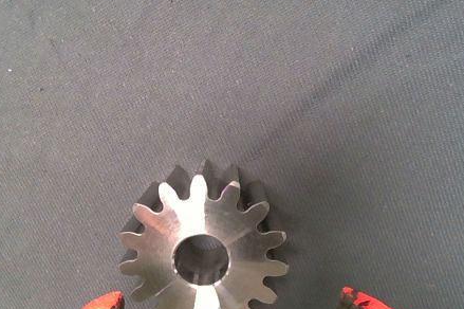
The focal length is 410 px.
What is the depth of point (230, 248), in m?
0.125
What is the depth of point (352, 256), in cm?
14.8
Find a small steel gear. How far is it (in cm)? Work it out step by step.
Location: (211, 272)
Edges: (156, 300), (263, 193)
Apparent size = √((263 - 156)² + (300 - 193)²) = 151 px
Actual size ≈ 5.0 cm
Distance from the camera = focal length · actual size / apparent size = 410 · 5.0 / 151 = 13.6 cm
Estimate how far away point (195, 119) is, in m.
0.142
